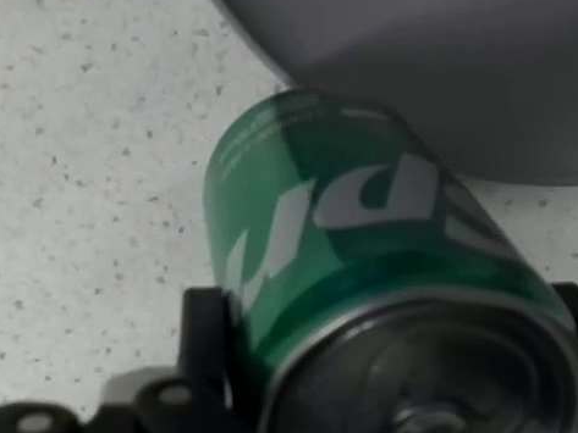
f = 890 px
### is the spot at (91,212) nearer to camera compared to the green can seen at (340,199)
No.

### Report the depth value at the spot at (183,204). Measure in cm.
26.8 cm.

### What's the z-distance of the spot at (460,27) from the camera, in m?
0.253 m.

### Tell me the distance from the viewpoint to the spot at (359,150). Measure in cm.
17.6 cm.

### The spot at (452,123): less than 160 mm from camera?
No.

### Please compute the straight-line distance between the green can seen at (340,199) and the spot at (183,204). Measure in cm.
11.7 cm.

